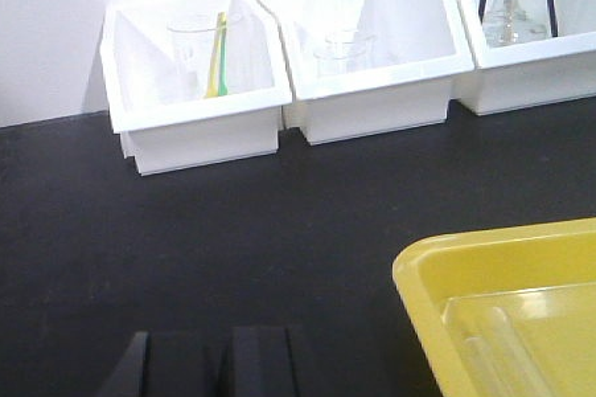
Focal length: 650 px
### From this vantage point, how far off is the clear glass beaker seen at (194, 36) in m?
0.734 meters

